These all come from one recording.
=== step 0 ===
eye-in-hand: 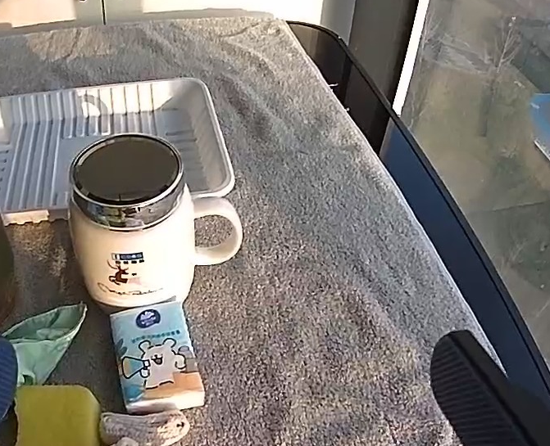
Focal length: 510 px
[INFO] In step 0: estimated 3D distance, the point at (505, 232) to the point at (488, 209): 6.9cm
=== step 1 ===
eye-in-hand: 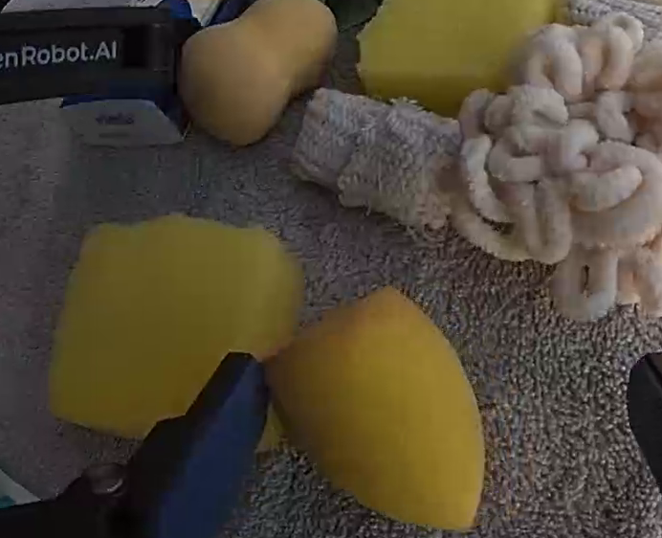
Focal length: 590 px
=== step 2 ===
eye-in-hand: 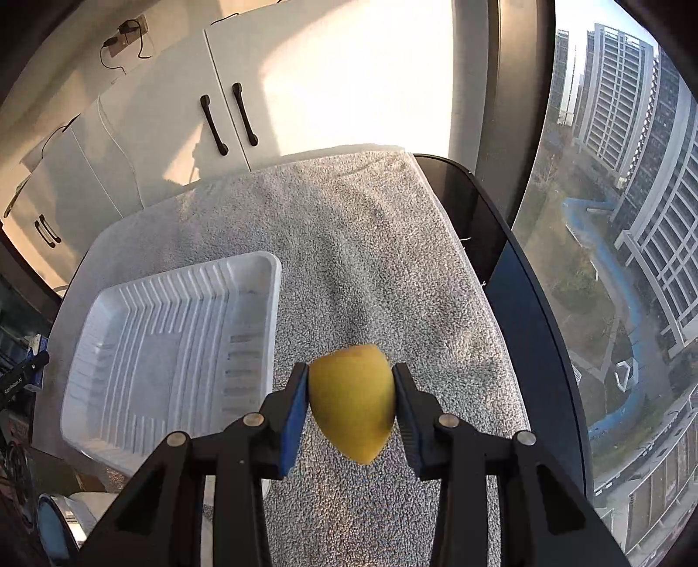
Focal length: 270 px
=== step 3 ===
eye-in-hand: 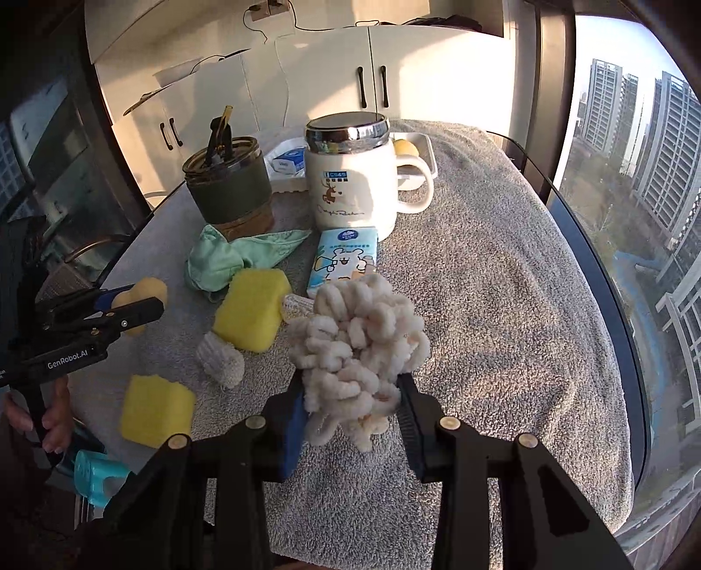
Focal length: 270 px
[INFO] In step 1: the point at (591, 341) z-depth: 12.7cm
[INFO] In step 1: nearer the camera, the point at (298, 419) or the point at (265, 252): the point at (298, 419)
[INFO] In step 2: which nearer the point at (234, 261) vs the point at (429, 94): the point at (234, 261)
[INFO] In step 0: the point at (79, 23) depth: 75.6cm
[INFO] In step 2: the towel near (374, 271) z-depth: 23.0cm
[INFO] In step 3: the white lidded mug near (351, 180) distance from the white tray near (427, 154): 21.3cm
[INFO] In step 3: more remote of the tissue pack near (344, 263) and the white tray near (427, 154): the white tray
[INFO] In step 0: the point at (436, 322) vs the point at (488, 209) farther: the point at (488, 209)
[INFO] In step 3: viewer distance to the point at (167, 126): 66.7cm
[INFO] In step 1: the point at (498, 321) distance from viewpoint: 13.7cm
